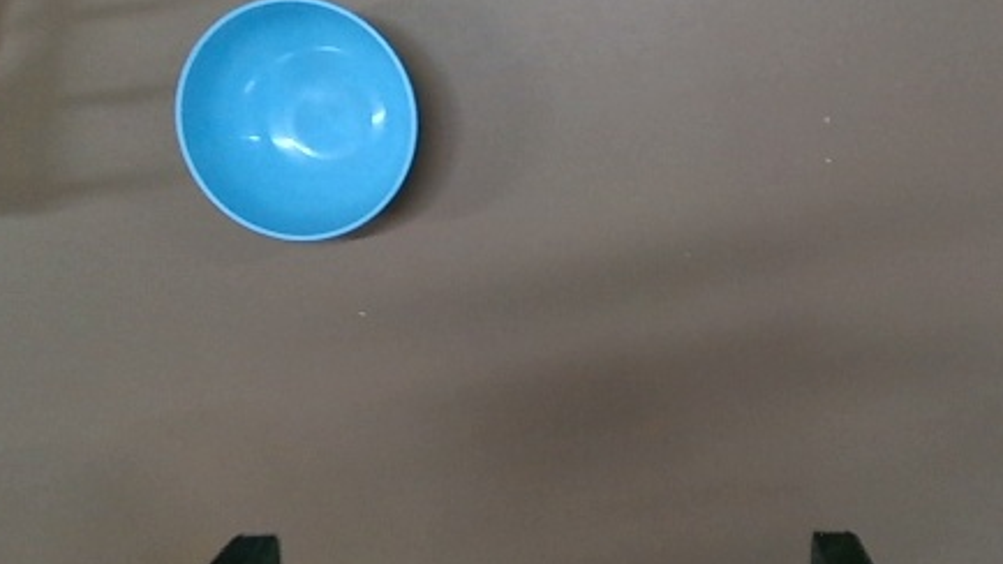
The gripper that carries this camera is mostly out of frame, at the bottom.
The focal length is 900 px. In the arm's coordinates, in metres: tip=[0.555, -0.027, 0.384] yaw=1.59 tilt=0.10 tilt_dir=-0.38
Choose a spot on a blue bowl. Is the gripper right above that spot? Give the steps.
Blue bowl: at (299, 116)
Where the gripper would land: (614, 199)
Error right in the picture ≈ -0.188 m
Error up in the picture ≈ 0.056 m
Picture right, in the arm's axes = (cos(yaw), sin(yaw)) = (cos(1.59), sin(1.59)) = (-0.019, 1.000)
Picture up, in the arm's axes = (-sin(yaw), cos(yaw)) = (-1.000, -0.019)
Move = error right × picture right + error up × picture up = -0.188 × (-0.019, 1.000) + 0.056 × (-1.000, -0.019) = (-0.052, -0.189) m
New position = tip + move = (0.555, -0.027) + (-0.052, -0.189) = (0.503, -0.216) m
Distance to move = √((-0.052)² + (-0.189)²) = 0.196 m
Lined up (within 0.02 m)? 0.196 ≥ 0.02, so no
